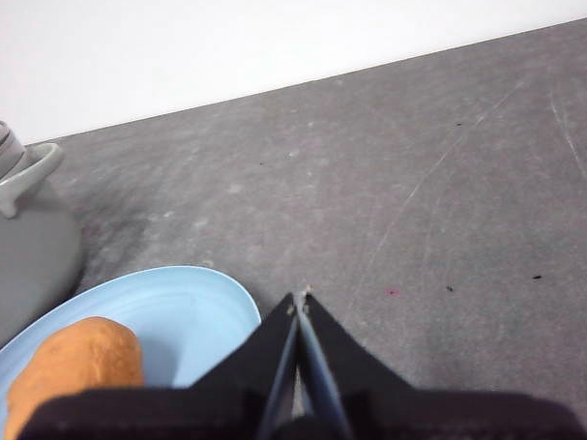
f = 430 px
Could you estimate how far the potato seen at (x=78, y=362) is from the camera? Give it in cm. Approximately 23.0 cm.
30 cm — is the spot at (x=575, y=351) closer than that to the camera? Yes.
camera to the spot at (x=63, y=194) distance pls
Give it in cm. I'd estimate 58.7 cm.
Could you work out the distance between the potato seen at (x=78, y=362) and the spot at (x=305, y=20)? Give it in cm. approx 59.9 cm
How far is the spot at (x=275, y=75) away from the spot at (x=63, y=194)? Give it in cm. roughly 37.1 cm
What's the z-distance of the spot at (x=305, y=20) from the camera? Give it in cm. Approximately 67.4 cm.
